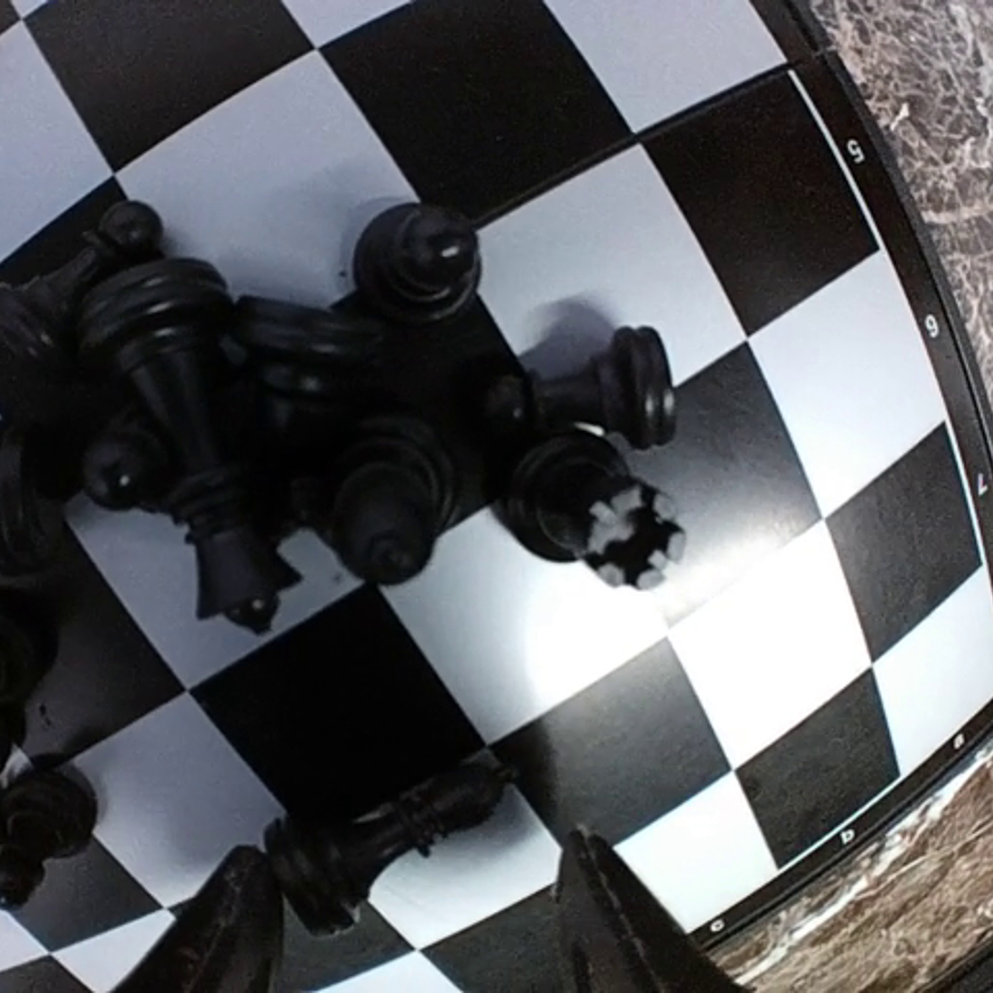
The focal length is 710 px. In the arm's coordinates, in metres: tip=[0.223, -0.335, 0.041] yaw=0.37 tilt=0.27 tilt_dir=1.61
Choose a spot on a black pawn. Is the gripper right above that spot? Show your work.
Black pawn: at (414, 257)
Where the gripper would land: (420, 867)
Gap right in the image ≈ 0.000 m
Gap up in the image ≈ 0.080 m
Image right, in the arm's axes = (cos(yaw), sin(yaw)) = (cos(0.37), sin(0.37)) = (0.932, 0.362)
Image up, in the arm's axes = (-sin(yaw), cos(yaw)) = (-0.362, 0.932)
Move = gap right · image right + gap up · image up = 0.000 · (0.932, 0.362) + 0.080 · (-0.362, 0.932) = (-0.029, 0.075) m
Goal = tip + move = (0.223, -0.335) + (-0.029, 0.075) = (0.194, -0.260) m
Distance to move = √((-0.029)² + 0.075²) = 0.080 m
Lined up (within 0.02 m)? 0.080 ≥ 0.02, so no
